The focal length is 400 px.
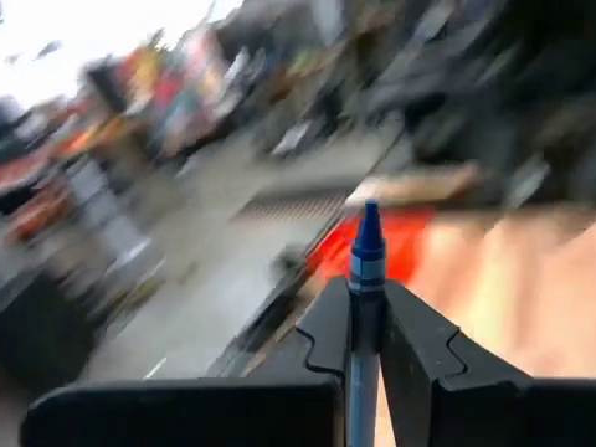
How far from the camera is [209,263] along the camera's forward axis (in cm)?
298.0

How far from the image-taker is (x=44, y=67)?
3596mm

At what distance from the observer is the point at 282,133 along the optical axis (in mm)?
4680

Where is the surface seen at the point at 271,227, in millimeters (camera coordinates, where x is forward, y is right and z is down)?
(3121, -198, 34)

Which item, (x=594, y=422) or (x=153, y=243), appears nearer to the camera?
(x=594, y=422)

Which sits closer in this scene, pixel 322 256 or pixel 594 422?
pixel 594 422

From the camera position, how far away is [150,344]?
7.620ft

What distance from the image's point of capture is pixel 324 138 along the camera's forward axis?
4.650 metres

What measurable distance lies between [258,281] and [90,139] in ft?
8.115

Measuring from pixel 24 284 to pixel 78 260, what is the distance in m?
1.395

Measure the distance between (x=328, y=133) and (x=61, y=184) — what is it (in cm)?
268.0

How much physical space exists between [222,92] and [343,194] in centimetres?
212.2

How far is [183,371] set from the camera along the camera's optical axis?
434mm

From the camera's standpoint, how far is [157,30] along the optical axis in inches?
160.93

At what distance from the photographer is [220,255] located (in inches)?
119.93

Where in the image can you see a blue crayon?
(365, 266)

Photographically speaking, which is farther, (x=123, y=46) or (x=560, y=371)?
(x=123, y=46)

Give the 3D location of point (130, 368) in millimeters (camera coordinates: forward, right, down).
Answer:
(2189, -881, 768)
